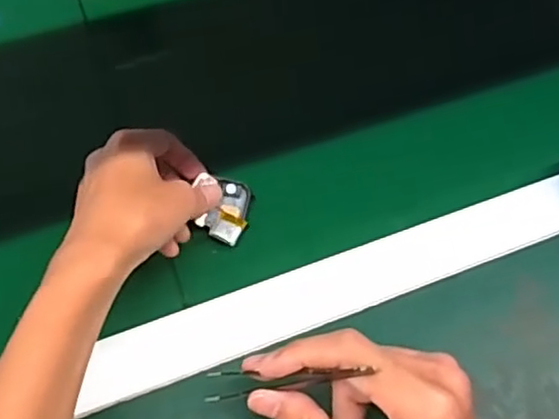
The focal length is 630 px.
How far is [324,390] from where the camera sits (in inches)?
14.00

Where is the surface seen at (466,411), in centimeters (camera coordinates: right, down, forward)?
(8.4, 9.0, 30.8)

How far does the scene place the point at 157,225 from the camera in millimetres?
356

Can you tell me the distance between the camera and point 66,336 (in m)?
0.305

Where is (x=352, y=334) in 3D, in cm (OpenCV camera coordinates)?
(3.3, 5.8, 31.3)

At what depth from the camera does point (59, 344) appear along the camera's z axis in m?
0.301

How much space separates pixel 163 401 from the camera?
387 mm

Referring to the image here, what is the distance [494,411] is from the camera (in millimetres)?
402

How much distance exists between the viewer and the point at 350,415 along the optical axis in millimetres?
347

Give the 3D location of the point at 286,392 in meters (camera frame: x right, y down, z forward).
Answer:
(0.002, 0.092, 0.339)

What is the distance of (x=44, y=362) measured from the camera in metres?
0.294

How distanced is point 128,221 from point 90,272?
0.039 metres

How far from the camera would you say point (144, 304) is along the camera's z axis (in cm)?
42.2
